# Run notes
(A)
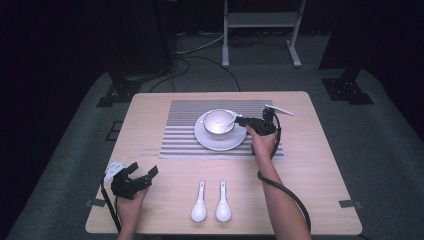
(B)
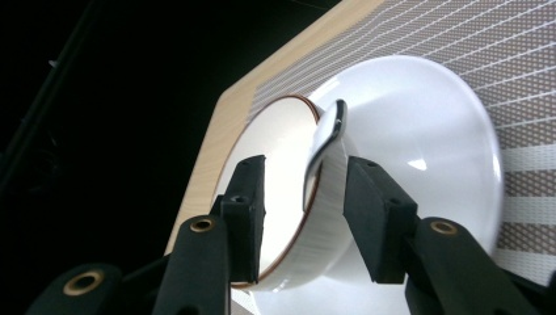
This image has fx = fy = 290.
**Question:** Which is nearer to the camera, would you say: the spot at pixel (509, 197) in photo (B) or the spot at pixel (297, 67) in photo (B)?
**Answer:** spot at pixel (509, 197) in photo (B)

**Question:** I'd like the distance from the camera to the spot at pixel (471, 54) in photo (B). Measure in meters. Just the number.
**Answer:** 0.163

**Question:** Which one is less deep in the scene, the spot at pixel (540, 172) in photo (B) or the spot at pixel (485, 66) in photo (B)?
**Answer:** spot at pixel (540, 172) in photo (B)

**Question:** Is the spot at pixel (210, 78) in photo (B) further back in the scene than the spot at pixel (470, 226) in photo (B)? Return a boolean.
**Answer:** true

